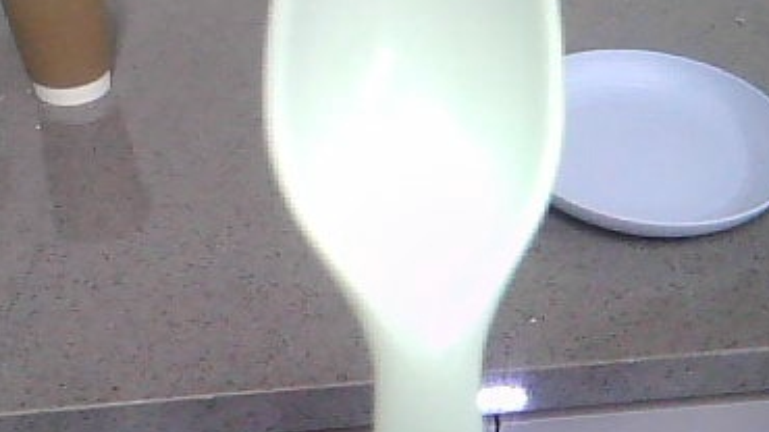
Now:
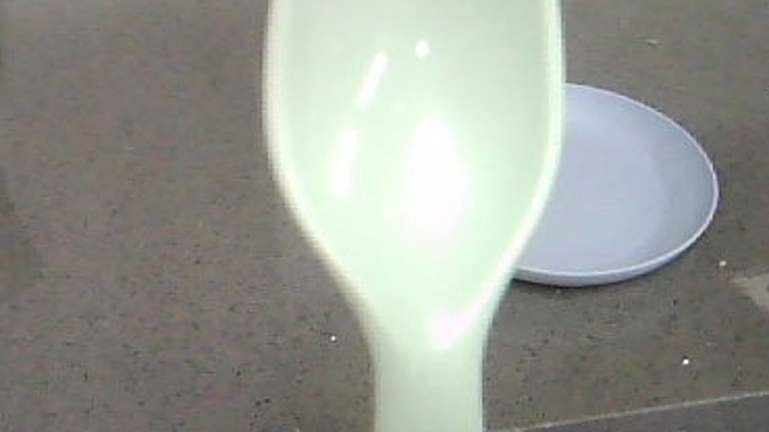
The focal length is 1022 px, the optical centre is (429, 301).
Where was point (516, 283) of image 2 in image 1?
[603, 233]
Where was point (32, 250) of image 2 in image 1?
[156, 182]
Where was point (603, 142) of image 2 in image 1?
[690, 109]
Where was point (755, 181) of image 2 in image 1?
out of view
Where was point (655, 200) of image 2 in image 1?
[739, 164]
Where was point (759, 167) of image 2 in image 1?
out of view
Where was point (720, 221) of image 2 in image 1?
out of view
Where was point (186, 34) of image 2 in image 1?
out of view
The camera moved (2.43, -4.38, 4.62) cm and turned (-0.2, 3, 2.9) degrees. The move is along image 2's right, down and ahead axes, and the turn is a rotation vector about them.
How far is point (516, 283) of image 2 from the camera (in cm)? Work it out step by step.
Same point in image 1: (603, 233)
Lens distortion: small
Without the rotation = (603, 233) rotated by (0.2, -3, -2.9) degrees = (545, 223)
Parallax in y = 223 - 283 = -60 px
Pixels from centre = 223 - 301 = -78 px
Depth = (focal length * move down - pixels from centre * move ahead) / parallax = (1022 * (-4.38) - (-78) * 4.62) / (-60) = (-4476.36 - (-360.36)) / (-60) = -4116 / (-60) = 68.6 cm
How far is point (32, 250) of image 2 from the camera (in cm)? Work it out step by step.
Same point in image 1: (156, 182)
Lens distortion: small
Without the rotation = (156, 182) rotated by (0.2, -3, -2.9) degrees = (92, 192)
Parallax in x = 92 - 32 = 60 px
Pixels from centre = 92 - 429 = -337 px
Depth = (focal length * move right - pixels from centre * move ahead) / parallax = (1022 * 2.43 - (-337) * 4.62) / 60 = (2483.46 - (-1556.94)) / 60 = 4040.4 / 60 = 67.3 cm
